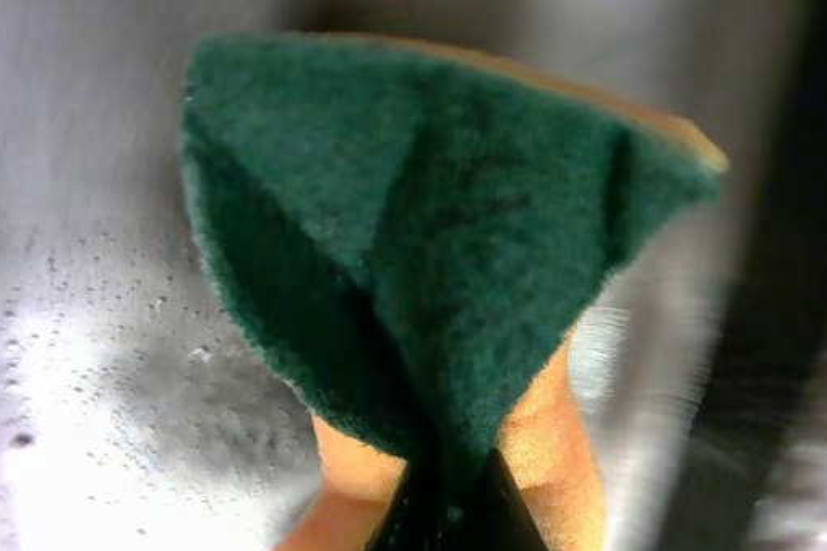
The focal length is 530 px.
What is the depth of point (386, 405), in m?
0.095
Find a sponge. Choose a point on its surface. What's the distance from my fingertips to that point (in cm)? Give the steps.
Where the fingertips would meet: at (457, 479), depth ~ 9.5 cm
Sponge: at (425, 200), depth ~ 9.4 cm
Ahead = object depth - fingertip depth = 9.4 - 9.5 = -0.1 cm
Right of the fingertips ~ -0.6 cm
Down from the fingertips ~ -5.0 cm
Straight-line distance = sqrt(ahead**2 + right**2 + down**2) = sqrt((-0.1)**2 + (-0.6)**2 + (-5.0)**2) = 5.0 cm
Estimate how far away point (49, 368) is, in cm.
10.7
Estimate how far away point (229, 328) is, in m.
0.111
